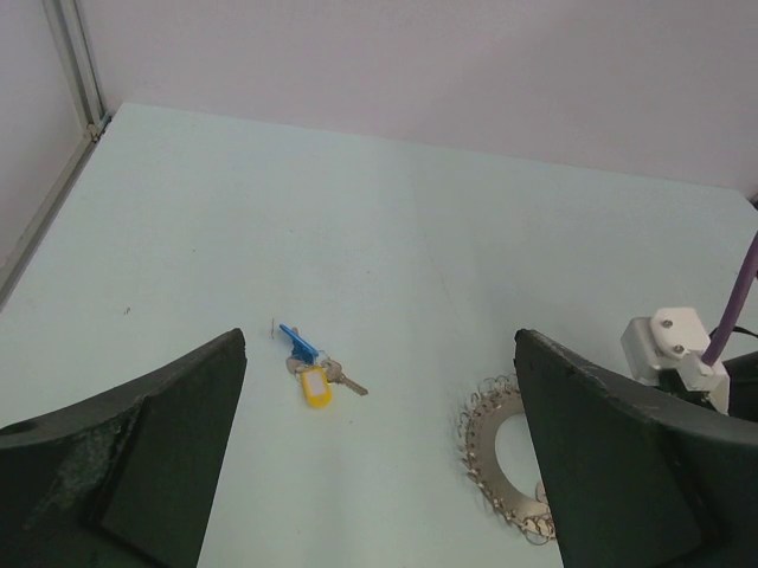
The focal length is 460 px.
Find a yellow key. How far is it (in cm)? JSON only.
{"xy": [314, 381], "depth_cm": 43.8}
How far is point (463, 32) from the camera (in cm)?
63.2
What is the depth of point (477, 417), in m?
0.452
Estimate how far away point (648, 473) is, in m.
0.075
